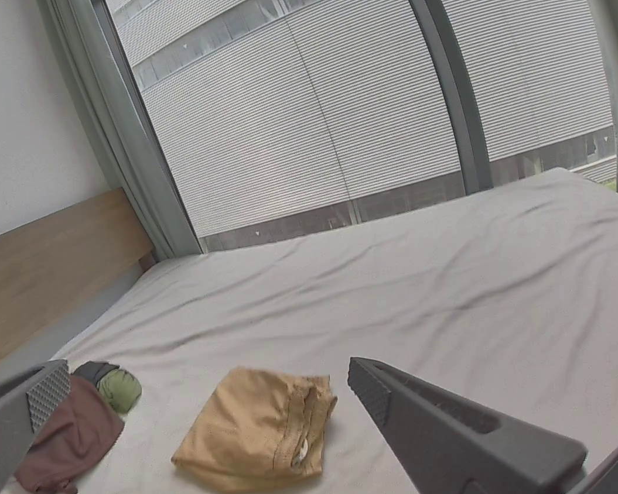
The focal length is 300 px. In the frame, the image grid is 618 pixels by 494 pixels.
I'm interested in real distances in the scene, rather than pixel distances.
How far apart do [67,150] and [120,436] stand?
133.4cm

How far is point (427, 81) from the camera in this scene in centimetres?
121.0

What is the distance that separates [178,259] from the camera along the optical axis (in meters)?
1.470

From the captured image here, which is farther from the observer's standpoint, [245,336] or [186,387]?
[245,336]

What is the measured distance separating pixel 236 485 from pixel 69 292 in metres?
1.039

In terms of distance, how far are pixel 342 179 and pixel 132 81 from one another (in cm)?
120.0

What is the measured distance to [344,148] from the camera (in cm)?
134.5

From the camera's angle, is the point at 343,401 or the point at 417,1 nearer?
the point at 343,401

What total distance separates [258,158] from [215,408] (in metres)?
1.132

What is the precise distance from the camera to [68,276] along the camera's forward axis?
97.1 centimetres

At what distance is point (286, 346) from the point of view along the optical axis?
2.318 feet

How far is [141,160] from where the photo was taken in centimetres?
126.6

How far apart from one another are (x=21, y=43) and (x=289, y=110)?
142.7cm

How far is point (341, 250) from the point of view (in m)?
1.121

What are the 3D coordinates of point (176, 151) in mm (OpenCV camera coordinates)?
(-666, -495, 1408)

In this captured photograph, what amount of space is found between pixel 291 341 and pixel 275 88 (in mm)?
1084

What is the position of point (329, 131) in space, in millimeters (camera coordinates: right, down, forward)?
(108, -502, 1323)

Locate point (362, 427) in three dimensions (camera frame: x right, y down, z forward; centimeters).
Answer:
(9.9, 28.7, 47.3)

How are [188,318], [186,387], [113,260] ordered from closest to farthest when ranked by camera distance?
1. [186,387]
2. [188,318]
3. [113,260]

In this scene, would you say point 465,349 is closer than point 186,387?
Yes

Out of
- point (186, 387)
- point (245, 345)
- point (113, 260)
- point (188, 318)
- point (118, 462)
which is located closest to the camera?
point (118, 462)

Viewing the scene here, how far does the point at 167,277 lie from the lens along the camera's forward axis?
1287mm

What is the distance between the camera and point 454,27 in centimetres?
101.6
